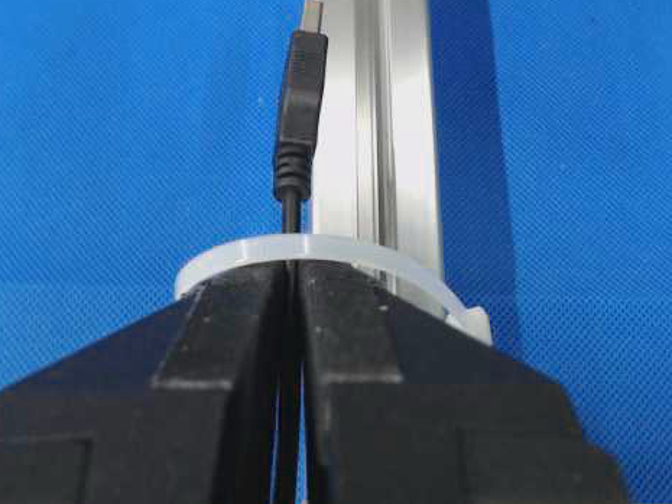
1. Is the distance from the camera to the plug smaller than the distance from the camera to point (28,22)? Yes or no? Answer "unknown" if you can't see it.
yes
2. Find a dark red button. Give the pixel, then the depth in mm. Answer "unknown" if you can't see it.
unknown
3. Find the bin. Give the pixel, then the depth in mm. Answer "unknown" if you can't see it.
unknown
